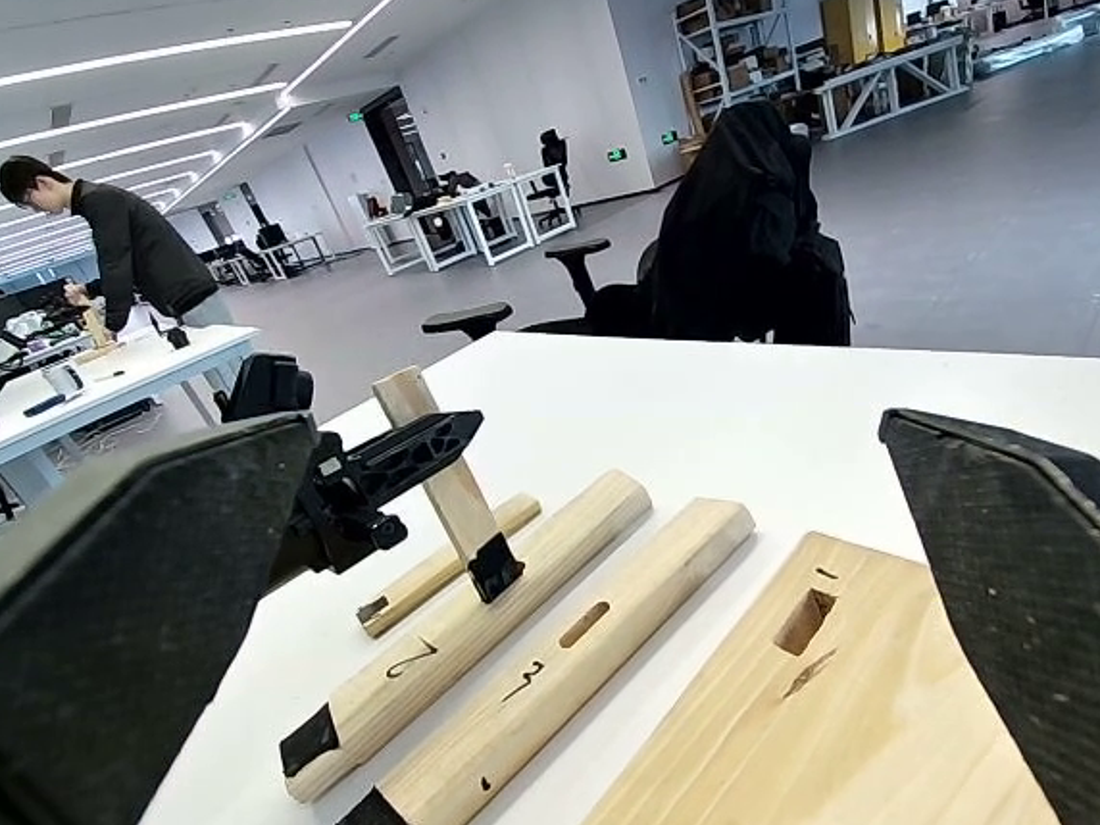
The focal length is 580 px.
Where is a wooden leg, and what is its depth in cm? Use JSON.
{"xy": [362, 716], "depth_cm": 29.2}
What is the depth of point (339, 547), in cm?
27.7
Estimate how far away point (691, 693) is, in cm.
23.6
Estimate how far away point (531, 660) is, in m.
0.283
